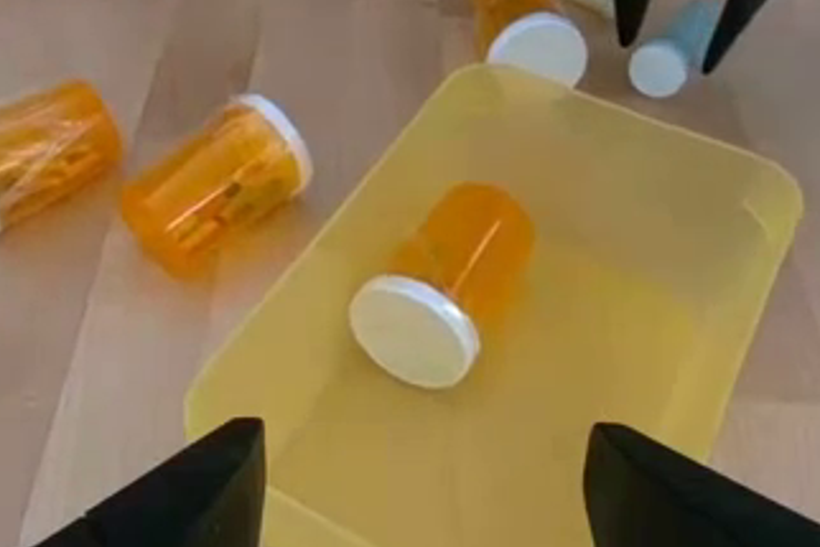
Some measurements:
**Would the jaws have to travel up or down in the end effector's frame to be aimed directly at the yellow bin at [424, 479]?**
Move down.

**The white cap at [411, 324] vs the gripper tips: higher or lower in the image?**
The white cap at [411, 324] is higher in the image.

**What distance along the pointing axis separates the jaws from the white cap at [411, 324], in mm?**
Around 163mm forward.

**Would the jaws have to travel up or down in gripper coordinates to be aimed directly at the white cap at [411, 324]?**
Move the gripper down.

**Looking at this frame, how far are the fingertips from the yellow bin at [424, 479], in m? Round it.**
About 0.17m from the yellow bin at [424, 479].

